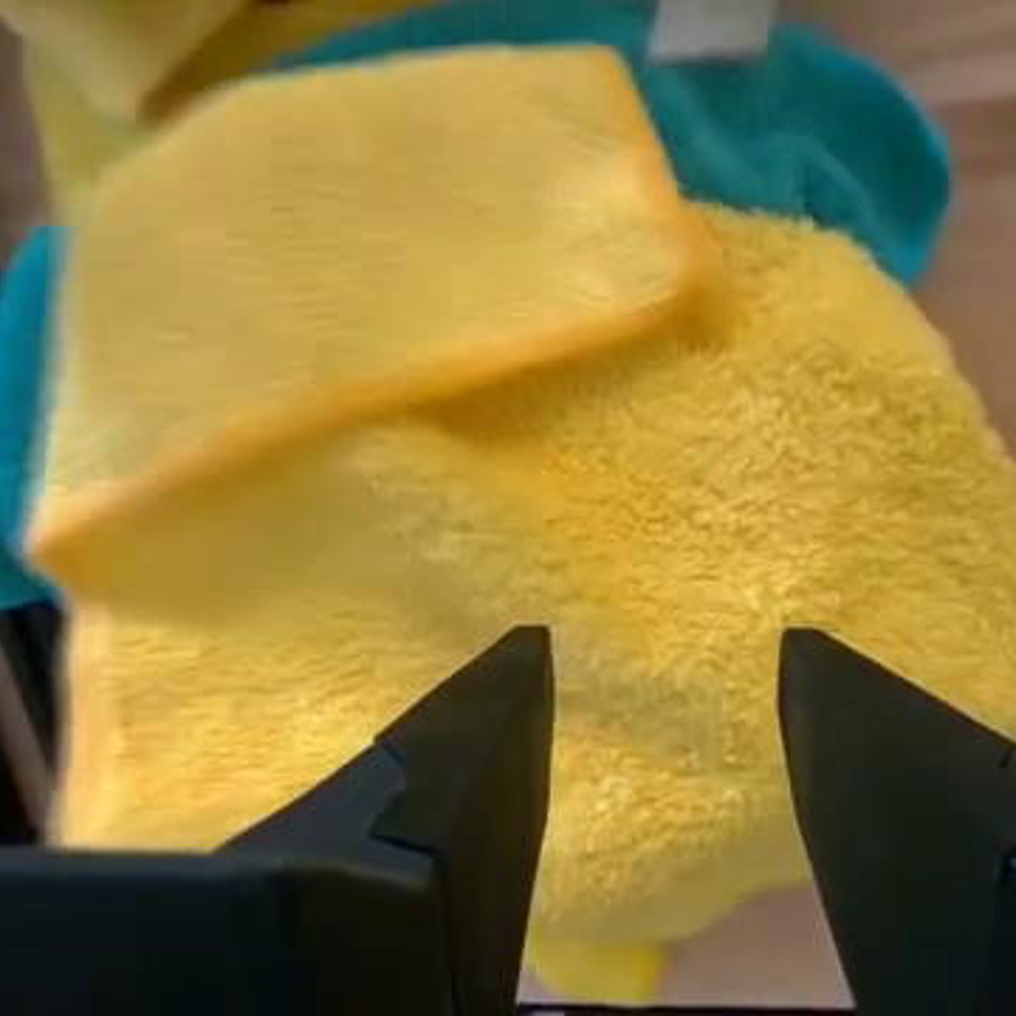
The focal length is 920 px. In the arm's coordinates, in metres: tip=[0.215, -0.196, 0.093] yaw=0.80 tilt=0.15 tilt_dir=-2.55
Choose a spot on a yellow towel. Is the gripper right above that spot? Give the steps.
Yellow towel: pixel (484, 393)
Where the gripper would land: (689, 586)
Offset right in the picture ≈ -0.030 m
Offset up in the picture ≈ 0.028 m
Picture right, in the arm's axes = (cos(yaw), sin(yaw)) = (cos(0.80), sin(0.80)) = (0.697, 0.717)
Picture up, in the arm's axes = (-sin(yaw), cos(yaw)) = (-0.717, 0.697)
Move = offset right × picture right + offset up × picture up = -0.030 × (0.697, 0.717) + 0.028 × (-0.717, 0.697) = (-0.041, -0.002) m
Target = tip + move = (0.215, -0.196) + (-0.041, -0.002) = (0.174, -0.198) m
Length of the move = √((-0.041)² + (-0.002)²) = 0.041 m
Lined up (within 0.02 m)? 0.041 ≥ 0.02, so no
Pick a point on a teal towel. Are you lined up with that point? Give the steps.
Teal towel: pixel (797, 136)
Where the gripper would land: (689, 586)
Offset right in the picture ≈ 0.015 m
Offset up in the picture ≈ 0.066 m
Picture right, in the arm's axes = (cos(yaw), sin(yaw)) = (cos(0.80), sin(0.80)) = (0.697, 0.717)
Picture up, in the arm's axes = (-sin(yaw), cos(yaw)) = (-0.717, 0.697)
Move = offset right × picture right + offset up × picture up = 0.015 × (0.697, 0.717) + 0.066 × (-0.717, 0.697) = (-0.037, 0.057) m
Target = tip + move = (0.215, -0.196) + (-0.037, 0.057) = (0.178, -0.139) m
Length of the move = √((-0.037)² + 0.057²) = 0.068 m
Lined up (within 0.02 m)? 0.068 ≥ 0.02, so no
